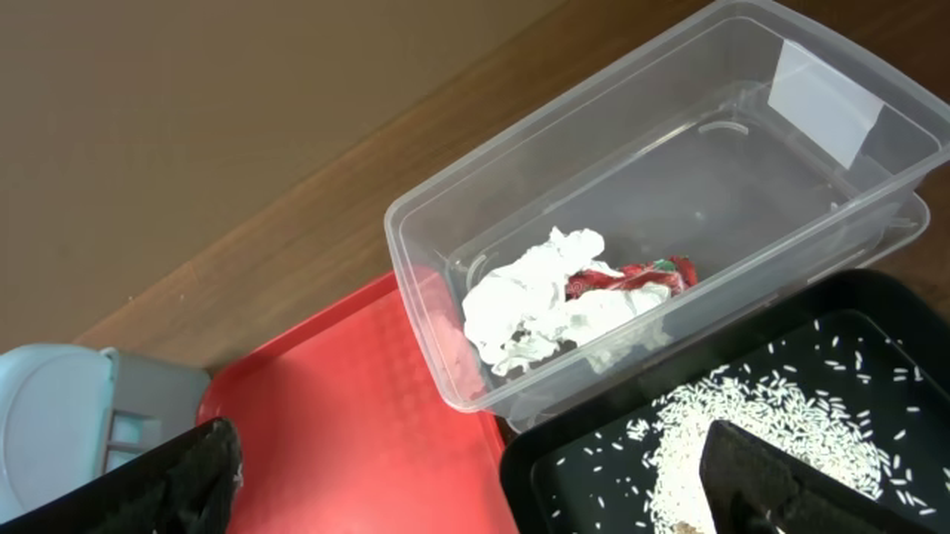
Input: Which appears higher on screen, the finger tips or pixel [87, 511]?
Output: The finger tips.
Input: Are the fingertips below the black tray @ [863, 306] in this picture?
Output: Yes.
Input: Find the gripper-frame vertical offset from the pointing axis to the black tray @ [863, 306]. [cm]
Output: 8.0 cm down.
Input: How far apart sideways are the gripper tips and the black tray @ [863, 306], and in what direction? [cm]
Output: 25.1 cm to the right.
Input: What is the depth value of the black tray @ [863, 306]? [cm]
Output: 30.6 cm.
